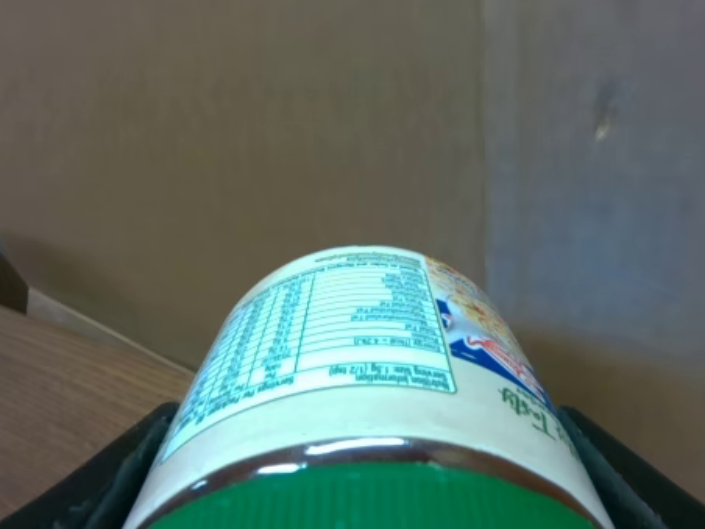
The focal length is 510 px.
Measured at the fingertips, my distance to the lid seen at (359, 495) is 4.2 cm.
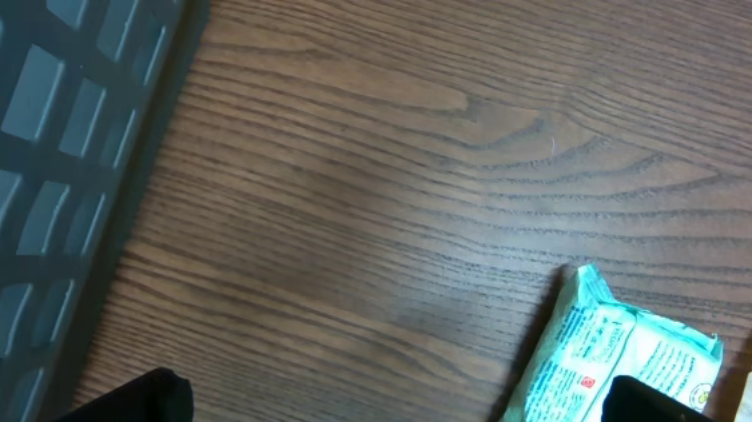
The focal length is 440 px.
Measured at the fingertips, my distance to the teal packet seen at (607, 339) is 12.7 cm.
